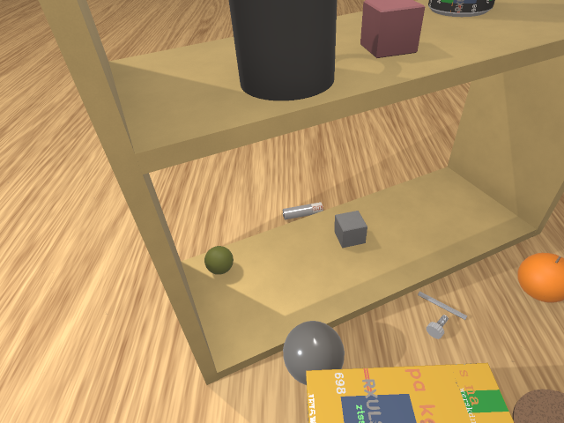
Between the block located at (x=391, y=26) and the ball located at (x=218, y=260), the distance is 0.336 meters.
In the comparison between the block located at (x=391, y=26) and the ball located at (x=218, y=260), the closer to the camera is the block.
Measured from the camera, point (x=338, y=351) is 0.389 meters away.
The distance from the camera to the battery located at (x=302, y=211) exceeds that to point (x=221, y=53) by 0.259 meters.
The photo places point (x=326, y=18) at a depth of 0.245 meters.
